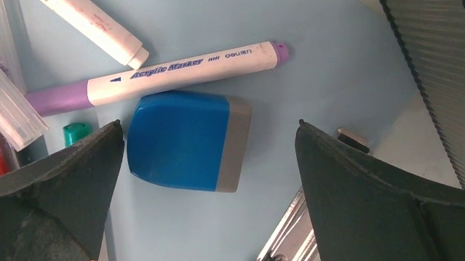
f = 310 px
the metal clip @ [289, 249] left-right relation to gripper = right
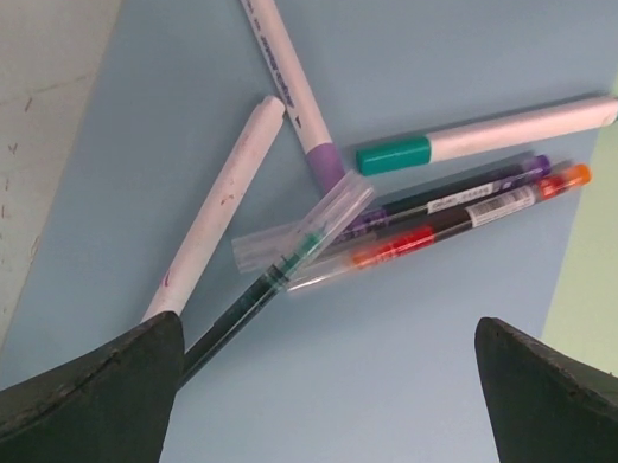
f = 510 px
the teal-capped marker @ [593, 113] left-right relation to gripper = right
